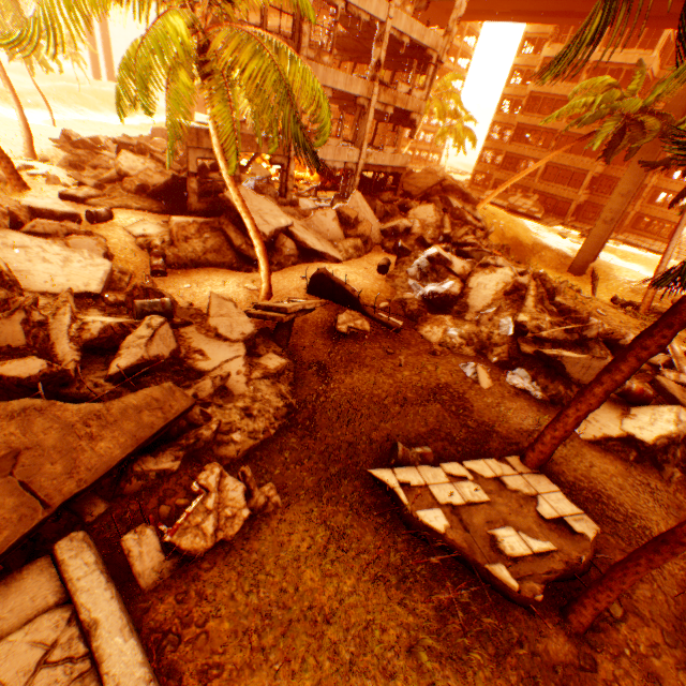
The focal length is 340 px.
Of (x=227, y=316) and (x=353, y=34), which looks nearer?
(x=227, y=316)

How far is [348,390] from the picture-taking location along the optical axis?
367 inches

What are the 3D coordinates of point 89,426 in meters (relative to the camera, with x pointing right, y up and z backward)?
(-3.86, -1.27, -5.23)

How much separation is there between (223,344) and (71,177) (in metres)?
15.7

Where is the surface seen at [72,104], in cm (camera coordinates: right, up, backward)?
(-4239, 3735, -5372)

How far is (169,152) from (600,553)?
12144mm

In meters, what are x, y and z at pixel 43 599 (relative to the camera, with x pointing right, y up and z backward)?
(-3.54, -3.03, -4.05)

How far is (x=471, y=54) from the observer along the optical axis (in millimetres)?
59250

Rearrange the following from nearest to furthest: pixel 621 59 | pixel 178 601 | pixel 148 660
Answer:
pixel 148 660
pixel 178 601
pixel 621 59

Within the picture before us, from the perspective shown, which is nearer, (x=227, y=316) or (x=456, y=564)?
(x=456, y=564)

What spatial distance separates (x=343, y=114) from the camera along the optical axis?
17.2 m

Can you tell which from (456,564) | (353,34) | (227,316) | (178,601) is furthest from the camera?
(353,34)

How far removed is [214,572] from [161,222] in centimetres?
1512

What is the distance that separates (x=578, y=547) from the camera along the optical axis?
5977mm

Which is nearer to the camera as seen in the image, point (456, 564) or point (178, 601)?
point (178, 601)

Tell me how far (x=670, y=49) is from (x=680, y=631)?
169 feet

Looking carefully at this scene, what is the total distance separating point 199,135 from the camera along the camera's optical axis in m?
12.9

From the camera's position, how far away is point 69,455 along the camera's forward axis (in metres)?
4.86

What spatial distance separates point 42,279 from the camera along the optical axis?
8.99m

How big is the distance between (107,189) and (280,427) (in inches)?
630

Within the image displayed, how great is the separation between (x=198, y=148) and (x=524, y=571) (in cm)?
1586

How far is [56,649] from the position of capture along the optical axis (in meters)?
3.69

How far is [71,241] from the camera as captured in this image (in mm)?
11180
